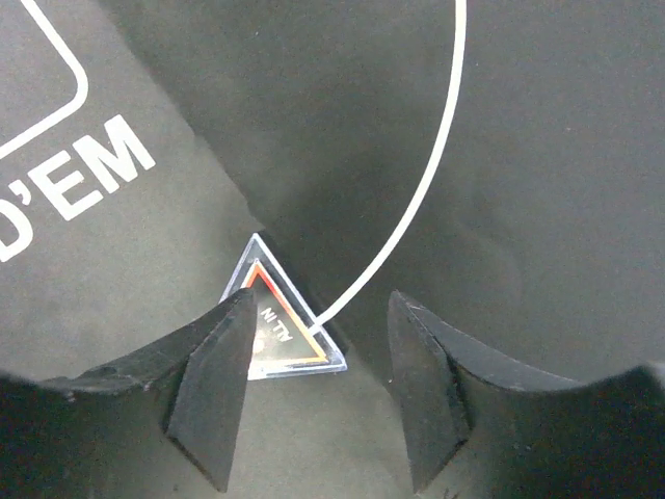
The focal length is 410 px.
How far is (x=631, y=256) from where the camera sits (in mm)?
198

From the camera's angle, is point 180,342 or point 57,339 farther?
point 57,339

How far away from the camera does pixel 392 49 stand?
16.0cm

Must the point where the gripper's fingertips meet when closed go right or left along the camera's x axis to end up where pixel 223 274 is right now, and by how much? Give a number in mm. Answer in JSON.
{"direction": "left", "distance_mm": 42}

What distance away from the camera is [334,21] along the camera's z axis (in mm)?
155

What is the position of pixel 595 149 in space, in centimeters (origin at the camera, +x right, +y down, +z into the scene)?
(11.9, -4.4, 18.2)

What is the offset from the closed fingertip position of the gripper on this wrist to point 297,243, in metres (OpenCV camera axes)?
(-0.011, -0.021, 0.024)

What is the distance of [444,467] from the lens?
0.270ft

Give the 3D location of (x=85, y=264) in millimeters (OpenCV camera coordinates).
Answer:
(-98, 7, 163)

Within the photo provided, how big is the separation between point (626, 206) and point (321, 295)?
15.0cm

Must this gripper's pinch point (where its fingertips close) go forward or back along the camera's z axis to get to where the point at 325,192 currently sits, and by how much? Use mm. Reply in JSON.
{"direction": "forward", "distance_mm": 21}

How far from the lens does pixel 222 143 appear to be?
0.160 metres

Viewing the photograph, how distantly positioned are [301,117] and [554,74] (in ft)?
0.357

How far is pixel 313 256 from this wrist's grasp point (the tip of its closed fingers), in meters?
0.031

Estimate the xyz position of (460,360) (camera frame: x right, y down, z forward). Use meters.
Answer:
(0.027, 0.023, 0.083)

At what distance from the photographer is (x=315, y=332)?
0.176 meters

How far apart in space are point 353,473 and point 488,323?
0.333 ft

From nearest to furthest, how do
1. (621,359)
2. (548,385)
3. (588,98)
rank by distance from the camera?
1. (548,385)
2. (588,98)
3. (621,359)

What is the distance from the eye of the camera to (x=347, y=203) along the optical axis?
0.565 feet

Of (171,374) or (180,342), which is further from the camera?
(180,342)

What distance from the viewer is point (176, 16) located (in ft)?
0.481

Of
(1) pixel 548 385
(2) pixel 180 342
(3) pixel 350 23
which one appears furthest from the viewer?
(3) pixel 350 23

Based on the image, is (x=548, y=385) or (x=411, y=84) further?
(x=411, y=84)

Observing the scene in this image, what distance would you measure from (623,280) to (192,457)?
0.695 feet

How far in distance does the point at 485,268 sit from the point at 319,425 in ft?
0.356

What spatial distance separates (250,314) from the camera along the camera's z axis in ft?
0.476

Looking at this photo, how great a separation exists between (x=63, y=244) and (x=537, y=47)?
0.208 metres
